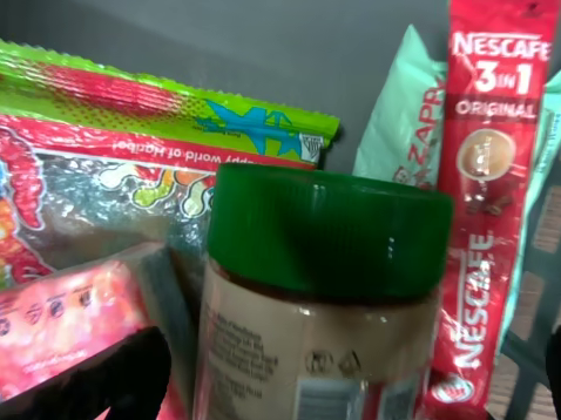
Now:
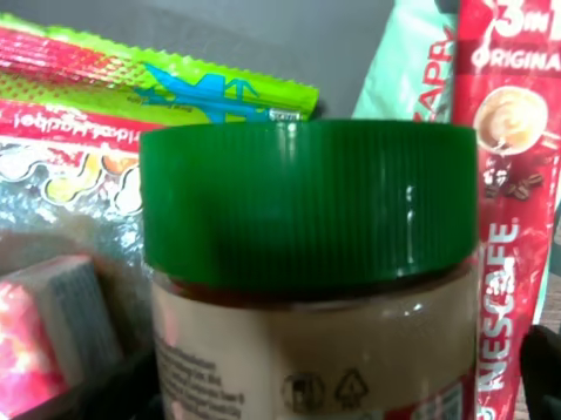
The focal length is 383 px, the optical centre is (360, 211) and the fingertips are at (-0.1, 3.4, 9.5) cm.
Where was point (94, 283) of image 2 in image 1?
[169, 263]
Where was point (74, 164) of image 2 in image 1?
[154, 178]
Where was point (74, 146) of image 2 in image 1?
[154, 164]
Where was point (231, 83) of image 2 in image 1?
[271, 114]
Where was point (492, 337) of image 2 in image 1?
[471, 324]
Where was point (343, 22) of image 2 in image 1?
[355, 63]
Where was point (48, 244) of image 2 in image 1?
[129, 238]
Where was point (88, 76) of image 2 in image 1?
[163, 109]
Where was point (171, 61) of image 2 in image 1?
[226, 98]
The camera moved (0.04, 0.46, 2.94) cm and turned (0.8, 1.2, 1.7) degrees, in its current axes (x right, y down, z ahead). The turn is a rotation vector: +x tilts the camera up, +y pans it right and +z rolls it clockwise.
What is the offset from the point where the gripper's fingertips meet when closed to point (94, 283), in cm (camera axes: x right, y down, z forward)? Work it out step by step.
Match in image 1: (169, 263)
Lens distortion: small
Without the rotation = (169, 263) rotated by (-0.8, -1.2, -1.7) degrees = (160, 275)
Parallax in x = 160 − 94 = 66 px
Pixels from centre = 160 − 360 = -200 px
Depth = (focal length × move right − pixels from centre × move ahead) ÷ parallax = (383 × 0.04 − (-200) × 2.94) ÷ 66 = (15.32 − (-588)) ÷ 66 = 603.32 ÷ 66 = 9.1 cm
Right of the camera = (x − centre x) × depth ÷ focal length = (94 − 360) × 9.1 ÷ 383 = -6.3 cm
Down from the camera = (y − centre y) × depth ÷ focal length = (283 − 211) × 9.1 ÷ 383 = 1.7 cm
Offset = (right, down, depth) − fingertips = (-6.3, 1.7, 9.1) − (-0.1, 3.4, 9.5) = (-6.2, -1.7, -0.4) cm
Would the fingertips close on that exact spot? no
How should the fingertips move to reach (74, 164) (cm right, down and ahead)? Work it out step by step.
Match in image 1: (154, 178)
Lens distortion: small
Without the rotation = (154, 178) rotated by (-0.8, -1.2, -1.7) degrees = (143, 189)
Parallax in x = 143 − 74 = 69 px
Pixels from centre = 143 − 360 = -217 px
Depth = (focal length × move right − pixels from centre × move ahead) ÷ parallax = (383 × 0.04 − (-217) × 2.94) ÷ 69 = (15.32 − (-637.98)) ÷ 69 = 653.3 ÷ 69 = 9.5 cm
Right of the camera = (x − centre x) × depth ÷ focal length = (74 − 360) × 9.5 ÷ 383 = -7.1 cm
Down from the camera = (y − centre y) × depth ÷ focal length = (164 − 211) × 9.5 ÷ 383 = -1.2 cm
Offset = (right, down, depth) − fingertips = (-7.1, -1.2, 9.5) − (-0.1, 3.4, 9.5) = (-7.0, -4.6, 0.0) cm
Would the fingertips close on that exact spot? no
